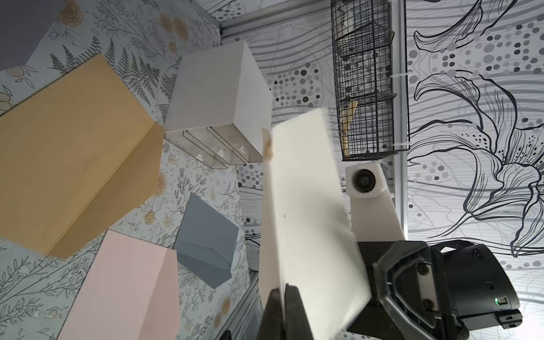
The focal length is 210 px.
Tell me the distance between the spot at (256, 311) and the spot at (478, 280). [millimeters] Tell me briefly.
Straight line: 656 millimeters.

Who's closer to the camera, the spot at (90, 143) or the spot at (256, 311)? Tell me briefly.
the spot at (90, 143)

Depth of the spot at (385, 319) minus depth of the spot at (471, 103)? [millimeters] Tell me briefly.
Something like -323 millimeters.

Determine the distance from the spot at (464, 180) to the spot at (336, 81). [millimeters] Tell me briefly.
385 millimeters or so.

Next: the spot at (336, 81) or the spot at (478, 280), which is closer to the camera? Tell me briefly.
Should be the spot at (478, 280).

